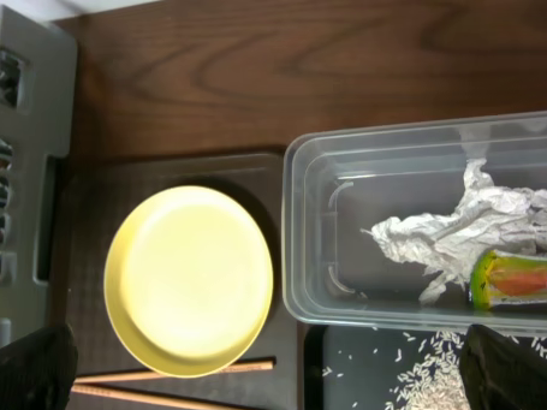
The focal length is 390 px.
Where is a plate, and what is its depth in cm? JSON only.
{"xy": [188, 272], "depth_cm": 40.4}
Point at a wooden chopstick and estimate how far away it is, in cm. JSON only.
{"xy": [172, 402], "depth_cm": 38.9}
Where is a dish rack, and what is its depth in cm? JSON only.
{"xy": [11, 67], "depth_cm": 42.2}
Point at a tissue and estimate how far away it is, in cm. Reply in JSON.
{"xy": [513, 220], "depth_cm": 29.5}
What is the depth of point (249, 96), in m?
0.414
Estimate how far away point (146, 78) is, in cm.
46.0
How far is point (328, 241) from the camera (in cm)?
36.0
